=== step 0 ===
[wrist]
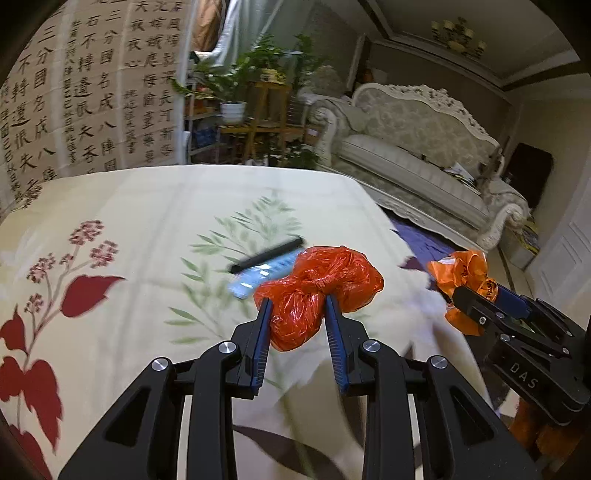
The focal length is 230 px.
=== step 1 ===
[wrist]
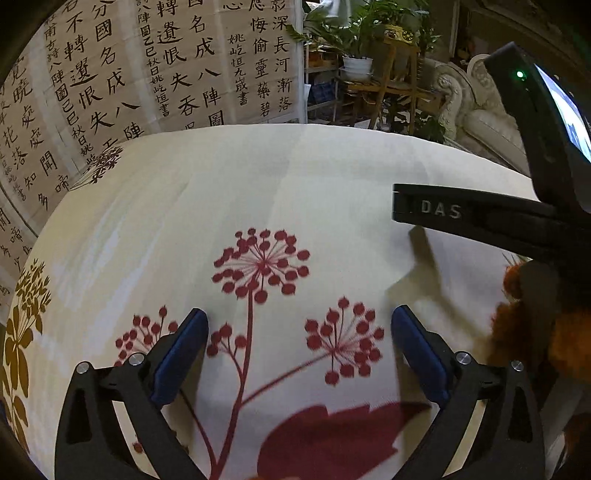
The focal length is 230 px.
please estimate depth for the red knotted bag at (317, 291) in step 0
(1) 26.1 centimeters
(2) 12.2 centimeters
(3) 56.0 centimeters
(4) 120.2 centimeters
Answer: 2
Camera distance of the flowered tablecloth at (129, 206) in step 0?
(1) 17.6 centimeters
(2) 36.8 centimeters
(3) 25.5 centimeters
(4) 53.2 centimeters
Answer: 3
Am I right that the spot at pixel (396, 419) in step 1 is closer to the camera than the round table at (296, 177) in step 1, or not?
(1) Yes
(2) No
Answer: 1
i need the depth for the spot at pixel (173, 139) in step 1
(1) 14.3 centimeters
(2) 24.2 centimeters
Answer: 2
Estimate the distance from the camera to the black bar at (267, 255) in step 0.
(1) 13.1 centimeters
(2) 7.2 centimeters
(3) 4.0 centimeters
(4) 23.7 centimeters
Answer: 4
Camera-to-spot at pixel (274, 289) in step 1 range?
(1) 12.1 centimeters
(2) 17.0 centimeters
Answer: 1
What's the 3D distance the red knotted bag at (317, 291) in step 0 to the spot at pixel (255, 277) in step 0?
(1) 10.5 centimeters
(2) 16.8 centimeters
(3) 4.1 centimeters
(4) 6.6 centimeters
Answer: 1
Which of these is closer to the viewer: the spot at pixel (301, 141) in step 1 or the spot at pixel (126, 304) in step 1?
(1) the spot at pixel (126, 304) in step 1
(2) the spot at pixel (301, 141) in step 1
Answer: 1
